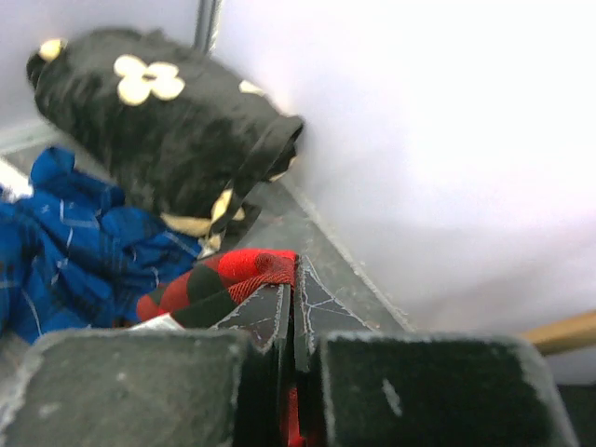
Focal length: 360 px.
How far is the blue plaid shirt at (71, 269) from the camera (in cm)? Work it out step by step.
True size ≈ 23.7 cm
Edges: (24, 338), (123, 194)
Size in pixels = √((123 − 24)² + (338 − 194)²) = 175 px
Distance = focal length × true size / size in pixels = 360 × 23.7 / 175 = 48.8 cm
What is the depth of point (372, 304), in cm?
69.9
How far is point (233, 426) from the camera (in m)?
0.030
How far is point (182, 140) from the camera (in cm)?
51.9
